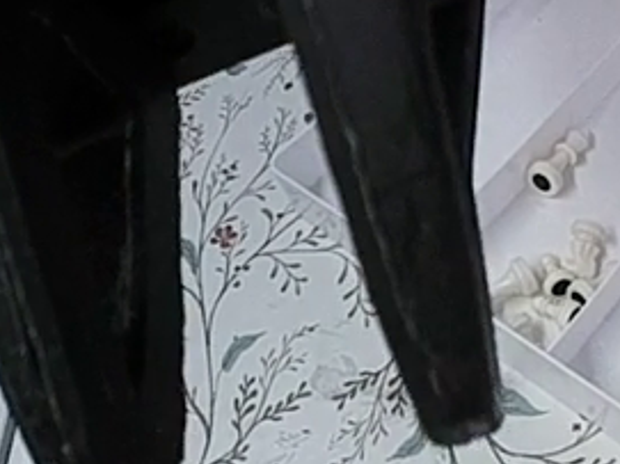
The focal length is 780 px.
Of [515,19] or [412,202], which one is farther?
[515,19]

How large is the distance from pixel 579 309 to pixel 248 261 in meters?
0.18

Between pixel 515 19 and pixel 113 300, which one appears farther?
pixel 515 19

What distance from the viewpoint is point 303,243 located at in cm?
42.4

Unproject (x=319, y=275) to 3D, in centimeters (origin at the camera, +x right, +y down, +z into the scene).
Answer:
(0.5, 2.3, 40.7)

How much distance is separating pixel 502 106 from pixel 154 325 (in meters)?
0.39

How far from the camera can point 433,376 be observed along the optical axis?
5.8 cm

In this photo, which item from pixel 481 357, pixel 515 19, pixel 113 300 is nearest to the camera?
pixel 481 357

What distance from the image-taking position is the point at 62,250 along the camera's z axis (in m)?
0.07

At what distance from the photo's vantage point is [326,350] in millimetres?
378

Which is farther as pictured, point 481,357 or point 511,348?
point 511,348

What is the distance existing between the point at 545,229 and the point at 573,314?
5.6 cm

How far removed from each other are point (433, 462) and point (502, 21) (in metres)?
0.29

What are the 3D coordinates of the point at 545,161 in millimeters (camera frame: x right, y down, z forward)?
(121, -35, 388)

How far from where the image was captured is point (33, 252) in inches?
2.52

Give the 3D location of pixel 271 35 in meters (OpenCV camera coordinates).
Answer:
(-0.006, -0.031, 0.122)

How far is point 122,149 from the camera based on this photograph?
10.6 cm

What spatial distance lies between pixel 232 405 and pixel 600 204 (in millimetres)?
210

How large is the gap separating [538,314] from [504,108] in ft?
0.47

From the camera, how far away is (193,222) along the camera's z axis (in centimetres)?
45.5

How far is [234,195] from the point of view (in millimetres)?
459

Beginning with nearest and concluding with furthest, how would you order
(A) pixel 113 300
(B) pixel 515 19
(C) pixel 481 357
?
1. (C) pixel 481 357
2. (A) pixel 113 300
3. (B) pixel 515 19

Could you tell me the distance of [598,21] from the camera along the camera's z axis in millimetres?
462
